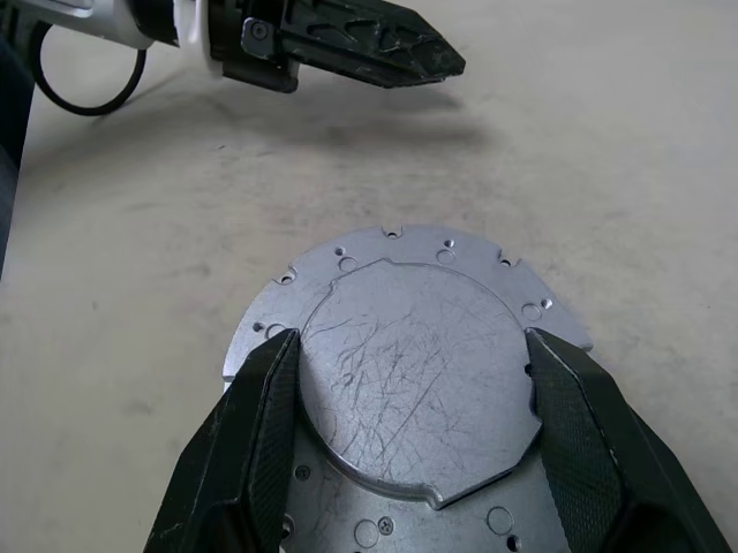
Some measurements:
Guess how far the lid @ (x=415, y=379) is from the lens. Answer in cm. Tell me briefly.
9.8 centimetres or so.
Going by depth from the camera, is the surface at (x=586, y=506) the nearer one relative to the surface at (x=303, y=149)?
Yes.
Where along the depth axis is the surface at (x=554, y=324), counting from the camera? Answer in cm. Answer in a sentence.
It's 10.9 centimetres away.
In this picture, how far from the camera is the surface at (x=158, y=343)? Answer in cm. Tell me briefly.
16.0 centimetres, roughly.
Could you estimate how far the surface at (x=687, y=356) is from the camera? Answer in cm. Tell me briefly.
Estimated at 14.0 centimetres.
